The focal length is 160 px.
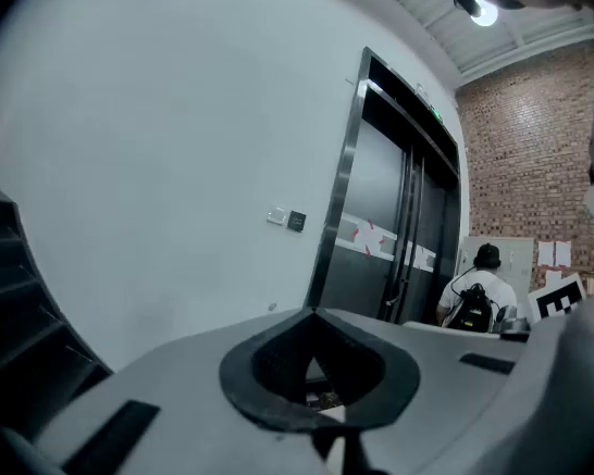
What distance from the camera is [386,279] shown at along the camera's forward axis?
4.267 feet

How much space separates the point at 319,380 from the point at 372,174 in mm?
1795

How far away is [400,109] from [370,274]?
1527 millimetres

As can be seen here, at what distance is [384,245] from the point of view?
4.202ft

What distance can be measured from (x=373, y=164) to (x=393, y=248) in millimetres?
761

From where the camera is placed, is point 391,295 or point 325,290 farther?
point 391,295

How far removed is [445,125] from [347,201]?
2176 millimetres

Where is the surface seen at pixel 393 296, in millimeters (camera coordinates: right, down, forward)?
(816, 512, 1224)

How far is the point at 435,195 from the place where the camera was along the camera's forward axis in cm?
162.2

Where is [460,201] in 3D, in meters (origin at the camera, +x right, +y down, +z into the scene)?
(2.154, -0.472, 1.543)

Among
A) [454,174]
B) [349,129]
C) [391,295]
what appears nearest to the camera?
[349,129]

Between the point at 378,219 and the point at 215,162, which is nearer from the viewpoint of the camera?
the point at 215,162

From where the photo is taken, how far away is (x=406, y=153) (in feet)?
4.51

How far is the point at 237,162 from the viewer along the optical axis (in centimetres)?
70.9

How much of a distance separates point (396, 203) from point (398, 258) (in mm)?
502

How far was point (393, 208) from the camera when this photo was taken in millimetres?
1315

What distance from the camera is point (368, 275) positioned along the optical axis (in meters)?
1.22

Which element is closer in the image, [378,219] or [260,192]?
[260,192]

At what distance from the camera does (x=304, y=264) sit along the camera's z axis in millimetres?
840

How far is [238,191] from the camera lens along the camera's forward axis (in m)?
0.72

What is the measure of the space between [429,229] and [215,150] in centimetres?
212.7

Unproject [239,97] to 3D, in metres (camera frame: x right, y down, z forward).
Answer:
(-0.314, -0.731, 0.682)

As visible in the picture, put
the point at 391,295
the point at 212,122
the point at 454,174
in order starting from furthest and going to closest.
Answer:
the point at 454,174 → the point at 391,295 → the point at 212,122
